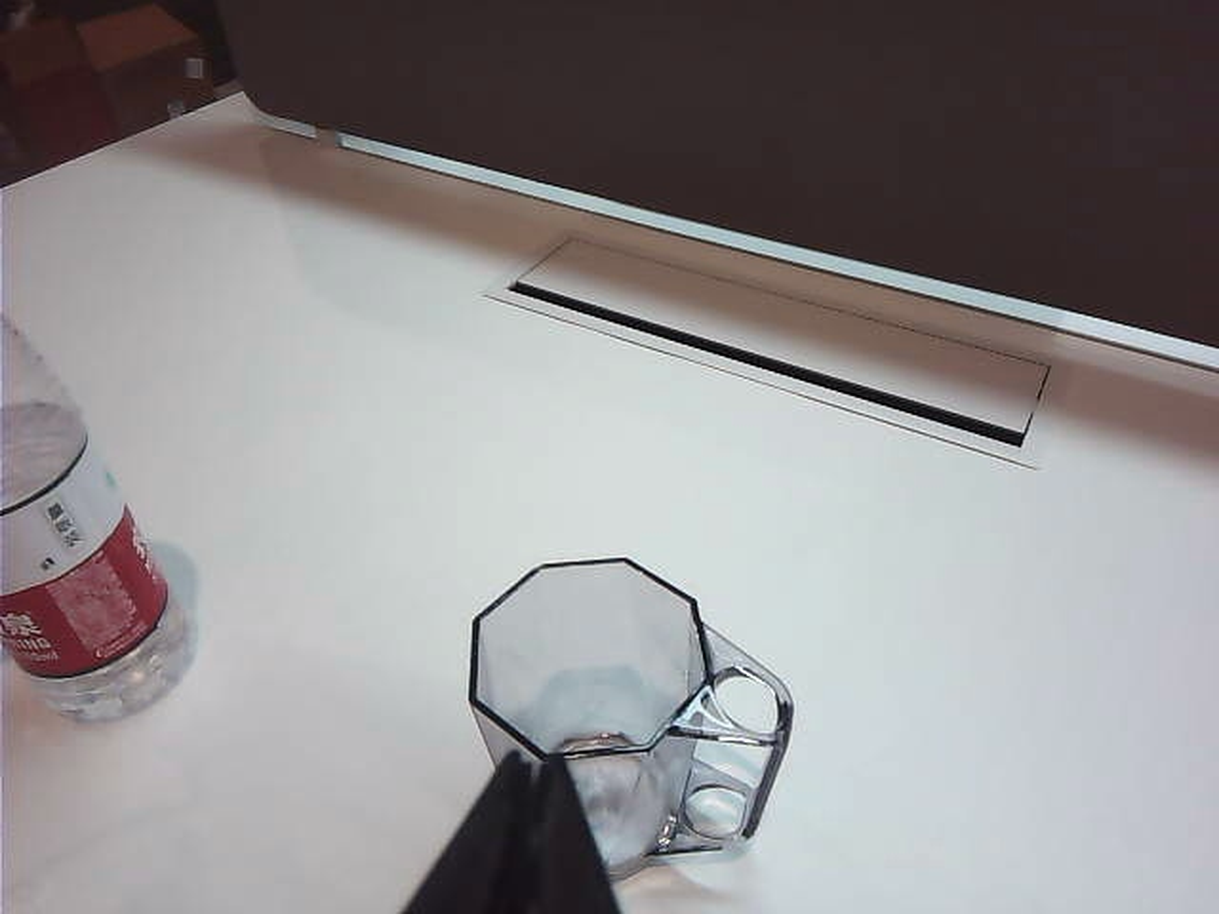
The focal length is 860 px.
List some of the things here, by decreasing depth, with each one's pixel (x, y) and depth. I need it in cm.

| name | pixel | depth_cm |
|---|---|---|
| plastic water bottle | [86, 610] | 33.6 |
| clear plastic mug | [671, 739] | 27.0 |

